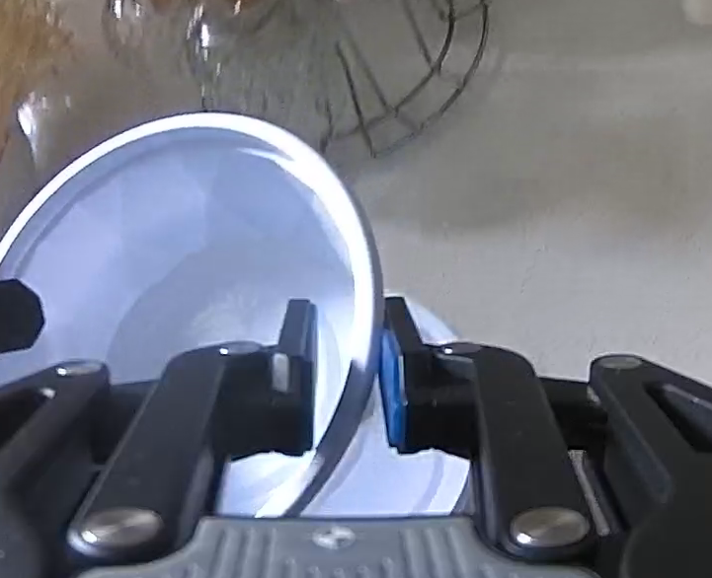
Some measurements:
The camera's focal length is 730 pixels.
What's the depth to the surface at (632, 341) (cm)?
27.4 centimetres.
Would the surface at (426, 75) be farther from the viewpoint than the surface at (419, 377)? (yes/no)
Yes
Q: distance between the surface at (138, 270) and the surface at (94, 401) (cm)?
That's roughly 9.9 centimetres.
